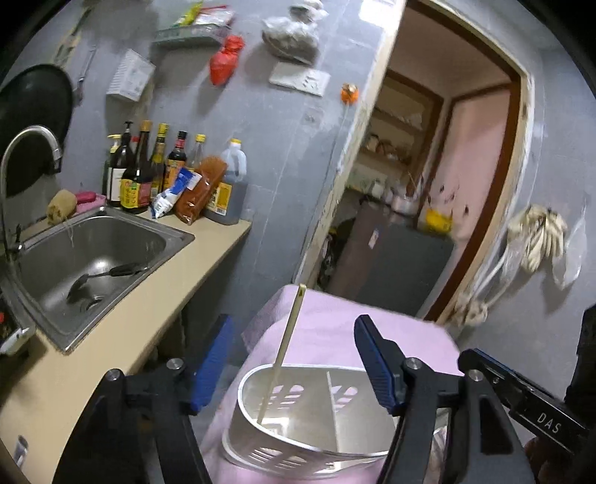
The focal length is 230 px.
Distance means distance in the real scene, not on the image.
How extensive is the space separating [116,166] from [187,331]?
789mm

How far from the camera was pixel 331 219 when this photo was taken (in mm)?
747

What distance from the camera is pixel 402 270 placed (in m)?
1.180

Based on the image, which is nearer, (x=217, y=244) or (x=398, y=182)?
(x=217, y=244)

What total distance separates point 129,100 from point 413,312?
1.771 metres

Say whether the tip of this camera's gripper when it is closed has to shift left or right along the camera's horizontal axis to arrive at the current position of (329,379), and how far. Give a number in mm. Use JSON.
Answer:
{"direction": "right", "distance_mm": 28}

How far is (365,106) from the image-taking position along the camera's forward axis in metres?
0.580

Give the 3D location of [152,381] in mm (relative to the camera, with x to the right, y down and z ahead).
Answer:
(-51, 44, 62)

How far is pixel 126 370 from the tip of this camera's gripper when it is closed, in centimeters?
22.8

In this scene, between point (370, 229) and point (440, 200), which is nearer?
point (370, 229)

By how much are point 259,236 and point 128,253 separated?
42.9cm

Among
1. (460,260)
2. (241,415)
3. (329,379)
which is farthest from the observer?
(460,260)

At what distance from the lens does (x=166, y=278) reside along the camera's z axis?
0.366m

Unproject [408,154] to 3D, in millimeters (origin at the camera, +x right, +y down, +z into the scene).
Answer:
(1052, -971, 1765)

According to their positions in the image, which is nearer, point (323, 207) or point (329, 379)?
point (329, 379)

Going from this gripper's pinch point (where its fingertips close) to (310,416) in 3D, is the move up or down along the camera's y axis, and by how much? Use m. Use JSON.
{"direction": "down", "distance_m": 0.118}

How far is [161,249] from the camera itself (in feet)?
1.551

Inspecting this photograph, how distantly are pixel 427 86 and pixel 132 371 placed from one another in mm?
2480

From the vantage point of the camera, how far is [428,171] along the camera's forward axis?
1.644 meters

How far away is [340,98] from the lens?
1.858 feet

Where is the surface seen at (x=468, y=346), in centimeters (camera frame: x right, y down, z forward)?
(81.2, 40.6, 78.3)

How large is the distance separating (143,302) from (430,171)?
82.47 inches

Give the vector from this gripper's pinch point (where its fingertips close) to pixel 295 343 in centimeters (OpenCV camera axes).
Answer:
(0.2, 9.4, 20.4)

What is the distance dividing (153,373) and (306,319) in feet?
1.118

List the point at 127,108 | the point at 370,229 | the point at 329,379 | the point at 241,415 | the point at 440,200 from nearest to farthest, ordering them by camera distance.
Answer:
the point at 241,415
the point at 329,379
the point at 127,108
the point at 370,229
the point at 440,200

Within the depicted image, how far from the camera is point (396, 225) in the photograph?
42.34 inches

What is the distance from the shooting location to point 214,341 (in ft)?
0.295
